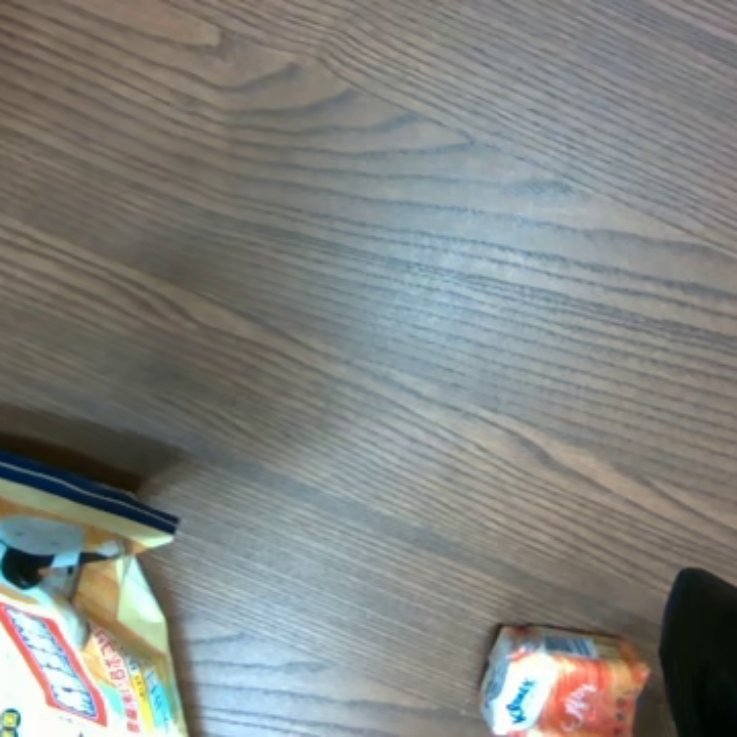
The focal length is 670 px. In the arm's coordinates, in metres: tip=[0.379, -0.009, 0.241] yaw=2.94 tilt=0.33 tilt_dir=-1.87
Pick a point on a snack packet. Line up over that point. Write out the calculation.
Snack packet: at (568, 676)
Where the gripper would land: (284, 373)
Offset right in the image ≈ 0.145 m
Offset up in the image ≈ -0.152 m
Image right, in the arm's axes = (cos(yaw), sin(yaw)) = (cos(2.94), sin(2.94)) = (-0.980, 0.200)
Image up, in the arm's axes = (-sin(yaw), cos(yaw)) = (-0.200, -0.980)
Move = offset right · image right + offset up · image up = 0.145 · (-0.980, 0.200) + (-0.152) · (-0.200, -0.980) = (-0.112, 0.178) m
Goal = tip + move = (0.379, -0.009) + (-0.112, 0.178) = (0.267, 0.169) m
Length of the move = √((-0.112)² + 0.178²) = 0.210 m
Lined up to begin with (within 0.02 m)? 0.210 ≥ 0.02, so no
